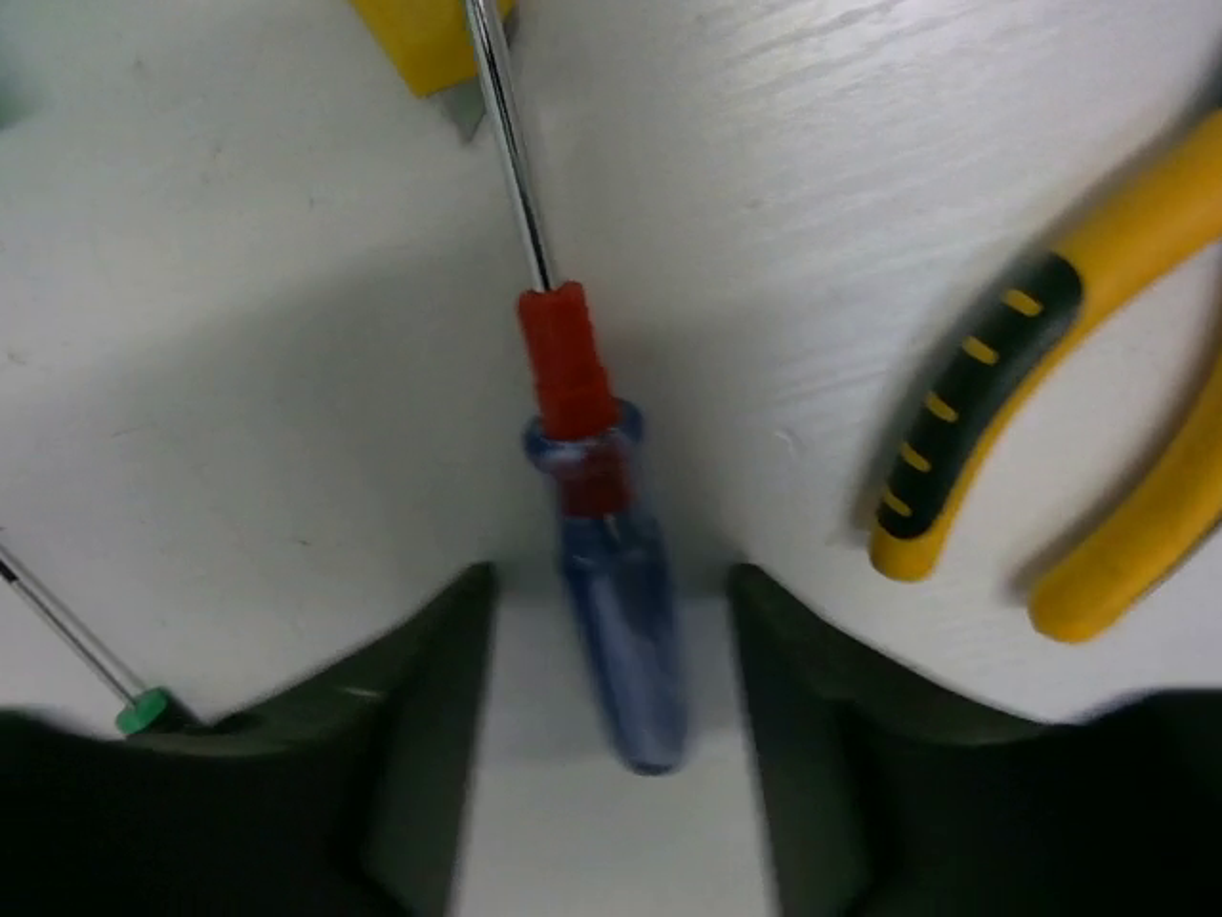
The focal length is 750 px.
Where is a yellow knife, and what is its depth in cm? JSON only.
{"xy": [422, 39], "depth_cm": 10.0}
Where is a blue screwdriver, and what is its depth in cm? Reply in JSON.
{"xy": [608, 612], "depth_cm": 13.4}
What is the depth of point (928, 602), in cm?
15.3
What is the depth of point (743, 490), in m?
0.140
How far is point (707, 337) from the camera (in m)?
0.126
